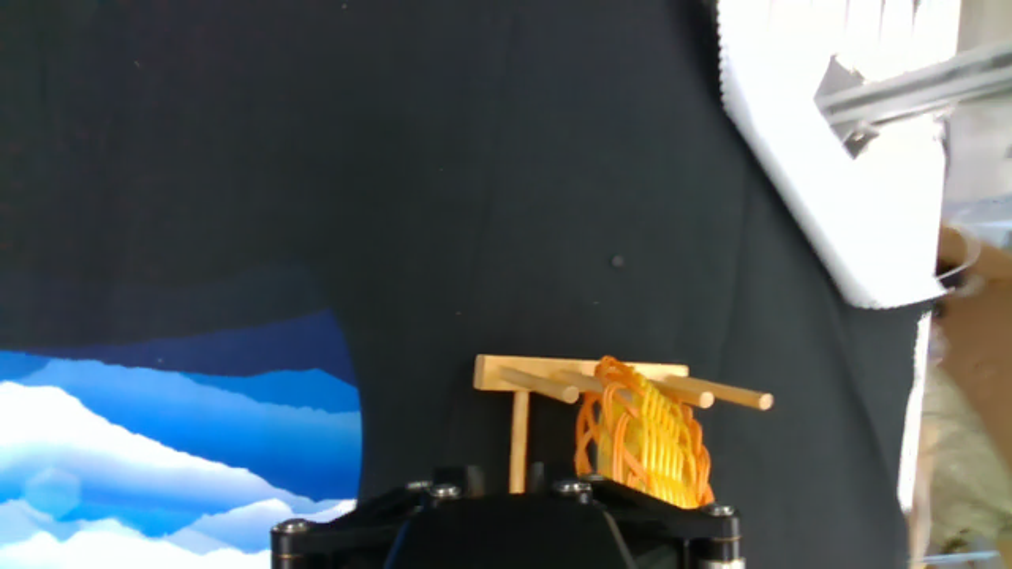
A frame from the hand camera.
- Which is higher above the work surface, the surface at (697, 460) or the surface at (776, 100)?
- The surface at (697, 460)
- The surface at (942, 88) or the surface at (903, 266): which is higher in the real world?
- The surface at (942, 88)
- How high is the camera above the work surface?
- 42.5 centimetres
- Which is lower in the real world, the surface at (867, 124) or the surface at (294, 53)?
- The surface at (294, 53)
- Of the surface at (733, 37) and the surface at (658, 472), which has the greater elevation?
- The surface at (658, 472)
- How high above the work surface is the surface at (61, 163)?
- 0.0 centimetres
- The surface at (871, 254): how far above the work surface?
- 3.5 centimetres
